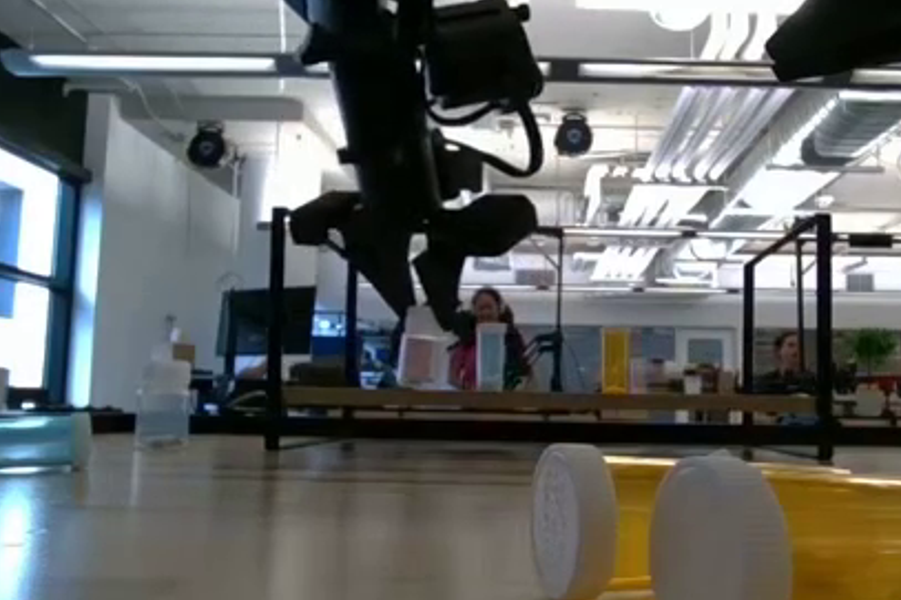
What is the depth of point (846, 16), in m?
0.351
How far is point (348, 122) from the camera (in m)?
0.482
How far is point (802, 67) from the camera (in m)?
0.406
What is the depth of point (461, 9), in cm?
49.8
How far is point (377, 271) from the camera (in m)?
0.540
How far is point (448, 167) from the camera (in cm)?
52.2
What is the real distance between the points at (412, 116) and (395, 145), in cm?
2.2
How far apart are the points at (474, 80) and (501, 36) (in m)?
0.035
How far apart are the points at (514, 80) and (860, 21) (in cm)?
22.8
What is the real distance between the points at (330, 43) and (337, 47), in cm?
0.5
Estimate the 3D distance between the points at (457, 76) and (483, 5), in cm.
6.5
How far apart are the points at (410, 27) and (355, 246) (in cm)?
15.9
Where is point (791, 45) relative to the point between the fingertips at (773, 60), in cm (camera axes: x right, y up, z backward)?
0.0, -0.2, 2.6
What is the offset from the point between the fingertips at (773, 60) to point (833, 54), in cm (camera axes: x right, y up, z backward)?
3.5, 0.6, -0.6
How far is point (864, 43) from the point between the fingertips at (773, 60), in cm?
5.1
